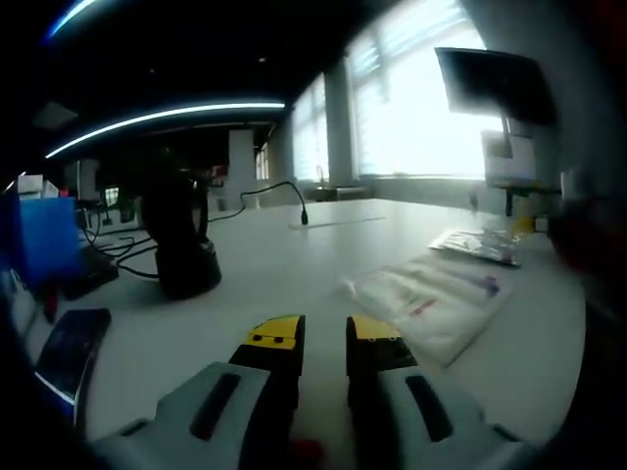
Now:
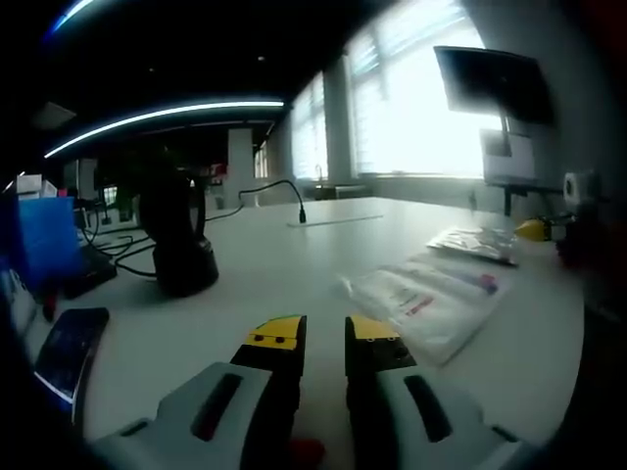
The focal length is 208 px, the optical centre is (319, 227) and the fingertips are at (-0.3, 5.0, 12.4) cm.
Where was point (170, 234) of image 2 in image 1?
[173, 235]
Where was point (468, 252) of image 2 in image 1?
[470, 253]
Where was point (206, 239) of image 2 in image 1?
[208, 240]
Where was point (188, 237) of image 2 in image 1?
[191, 238]
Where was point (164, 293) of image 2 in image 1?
[166, 294]
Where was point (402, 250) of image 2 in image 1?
[404, 251]
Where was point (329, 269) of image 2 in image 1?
[332, 271]
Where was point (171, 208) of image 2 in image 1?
[174, 209]
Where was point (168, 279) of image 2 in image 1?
[170, 280]
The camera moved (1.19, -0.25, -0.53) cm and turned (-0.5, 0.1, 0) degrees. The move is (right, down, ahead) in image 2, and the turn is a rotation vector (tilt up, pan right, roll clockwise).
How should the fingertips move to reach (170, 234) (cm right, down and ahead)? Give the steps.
In image 1: (173, 235)
Lens distortion: too large to triangulate
Depth by eye ≈ 17.8 cm
Right of the camera ≈ -15.6 cm
Down from the camera ≈ 0.7 cm
Offset = (right, down, depth) - fingertips = (-15.6, 0.7, 17.8) - (-0.3, 5.0, 12.4) = (-15.3, -4.3, 5.4) cm
Would the fingertips close on that exact spot? no
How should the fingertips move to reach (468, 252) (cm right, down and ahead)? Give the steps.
In image 1: (470, 253)
Lens distortion: too large to triangulate
Depth by eye ≈ 25.5 cm
Right of the camera ≈ 22.8 cm
Down from the camera ≈ 3.8 cm
Offset = (right, down, depth) - fingertips = (22.8, 3.8, 25.5) - (-0.3, 5.0, 12.4) = (23.1, -1.2, 13.1) cm
Would the fingertips close on that exact spot? no
